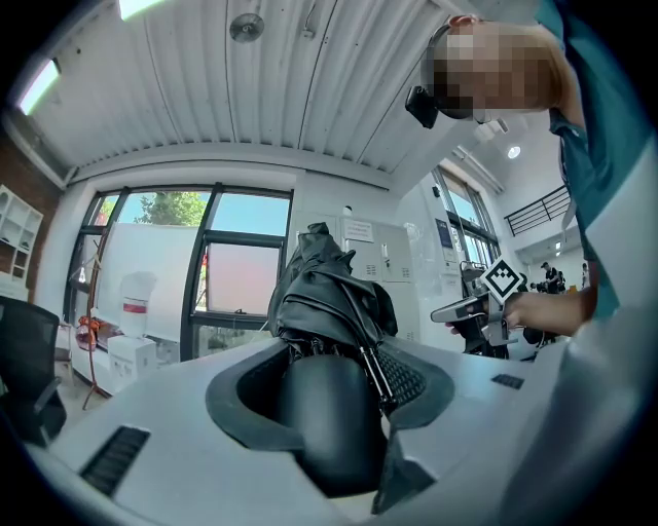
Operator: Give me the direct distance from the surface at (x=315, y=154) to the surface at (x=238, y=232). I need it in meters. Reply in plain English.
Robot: Estimated: 1.32 metres.
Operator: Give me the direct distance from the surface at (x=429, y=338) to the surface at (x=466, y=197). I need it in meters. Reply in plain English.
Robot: Estimated: 4.97 metres.
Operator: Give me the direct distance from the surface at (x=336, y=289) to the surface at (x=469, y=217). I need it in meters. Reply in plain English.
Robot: Estimated: 4.97 metres.
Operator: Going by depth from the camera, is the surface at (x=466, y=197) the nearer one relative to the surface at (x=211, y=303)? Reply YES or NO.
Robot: NO
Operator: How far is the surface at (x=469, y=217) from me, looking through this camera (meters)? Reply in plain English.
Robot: Close to 3.20 metres.
